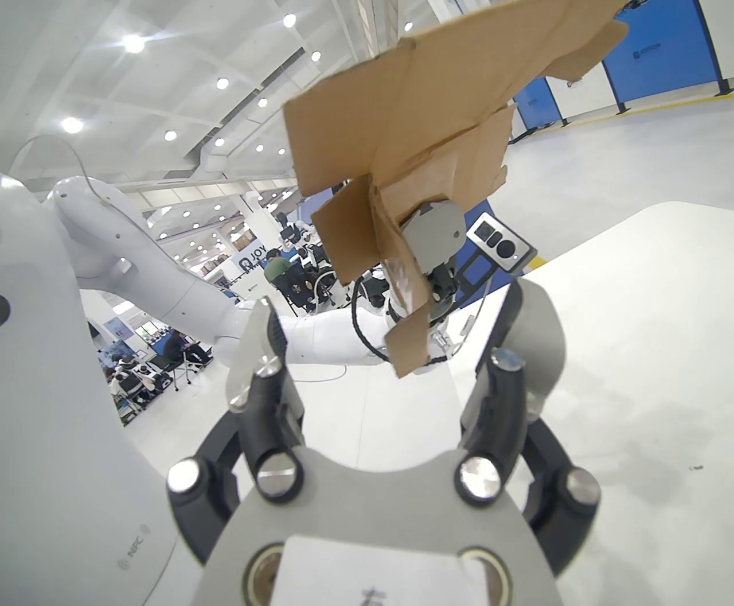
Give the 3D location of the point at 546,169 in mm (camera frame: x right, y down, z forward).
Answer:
(2102, -1485, 3393)

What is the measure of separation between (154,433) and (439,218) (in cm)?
449.1

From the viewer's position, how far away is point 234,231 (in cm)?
591.1

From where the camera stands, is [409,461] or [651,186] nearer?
[409,461]

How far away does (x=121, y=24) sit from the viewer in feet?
9.076

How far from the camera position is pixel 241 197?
593.0 cm

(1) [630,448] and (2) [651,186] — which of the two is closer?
(1) [630,448]

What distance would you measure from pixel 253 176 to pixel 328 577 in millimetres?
7348

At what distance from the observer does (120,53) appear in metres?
3.027

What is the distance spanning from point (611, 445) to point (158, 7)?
5236 millimetres

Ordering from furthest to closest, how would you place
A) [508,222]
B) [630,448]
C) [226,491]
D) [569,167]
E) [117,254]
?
[569,167]
[508,222]
[117,254]
[630,448]
[226,491]

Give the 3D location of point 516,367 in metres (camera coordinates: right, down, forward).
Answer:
(0.040, 0.022, 0.078)

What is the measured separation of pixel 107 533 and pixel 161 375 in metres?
5.404

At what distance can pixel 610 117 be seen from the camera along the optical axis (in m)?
3.718

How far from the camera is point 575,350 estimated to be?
429 millimetres

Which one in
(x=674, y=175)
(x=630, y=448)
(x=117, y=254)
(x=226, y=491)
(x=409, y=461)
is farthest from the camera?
(x=674, y=175)

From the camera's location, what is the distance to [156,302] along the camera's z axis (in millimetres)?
378

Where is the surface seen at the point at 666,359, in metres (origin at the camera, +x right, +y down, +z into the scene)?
(0.373, 0.091, 0.340)

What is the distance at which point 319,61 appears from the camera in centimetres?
557.4

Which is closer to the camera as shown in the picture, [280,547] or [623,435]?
[280,547]

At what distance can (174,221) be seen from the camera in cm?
535.8

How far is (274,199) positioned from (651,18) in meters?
6.210

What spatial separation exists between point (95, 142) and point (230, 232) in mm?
2608
